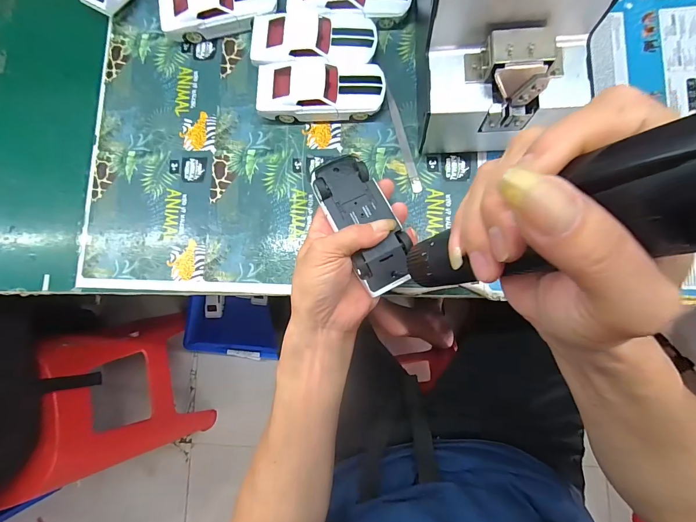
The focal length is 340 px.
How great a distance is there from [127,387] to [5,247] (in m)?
0.82

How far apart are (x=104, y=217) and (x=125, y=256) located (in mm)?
54

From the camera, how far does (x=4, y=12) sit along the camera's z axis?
1.365 ft

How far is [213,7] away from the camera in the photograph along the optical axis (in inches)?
14.09

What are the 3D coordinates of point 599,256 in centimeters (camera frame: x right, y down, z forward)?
(7.5, -0.1, 10.2)

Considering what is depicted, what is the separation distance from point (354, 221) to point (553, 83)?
0.612 feet

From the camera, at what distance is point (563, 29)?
0.27 meters

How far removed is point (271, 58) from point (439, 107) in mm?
188

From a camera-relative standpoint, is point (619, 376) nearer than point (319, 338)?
Yes

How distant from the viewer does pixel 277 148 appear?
1.208ft

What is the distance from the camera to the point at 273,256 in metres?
0.36

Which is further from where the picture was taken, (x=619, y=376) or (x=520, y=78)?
(x=520, y=78)

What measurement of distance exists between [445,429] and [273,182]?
1.371 feet

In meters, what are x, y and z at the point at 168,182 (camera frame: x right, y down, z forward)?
(-0.197, -0.087, 0.376)

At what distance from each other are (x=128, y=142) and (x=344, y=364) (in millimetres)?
345

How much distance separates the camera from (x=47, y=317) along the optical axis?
29.69 inches

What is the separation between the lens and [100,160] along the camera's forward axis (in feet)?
1.27

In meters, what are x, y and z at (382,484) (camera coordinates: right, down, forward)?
(0.041, 0.268, 0.409)

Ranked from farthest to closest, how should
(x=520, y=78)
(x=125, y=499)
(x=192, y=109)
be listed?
1. (x=125, y=499)
2. (x=192, y=109)
3. (x=520, y=78)

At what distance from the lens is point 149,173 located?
1.243 ft

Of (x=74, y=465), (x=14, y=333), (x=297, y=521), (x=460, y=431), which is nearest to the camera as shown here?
(x=297, y=521)

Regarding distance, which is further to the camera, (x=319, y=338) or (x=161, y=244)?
(x=161, y=244)

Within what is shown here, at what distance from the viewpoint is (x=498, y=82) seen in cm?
25.6
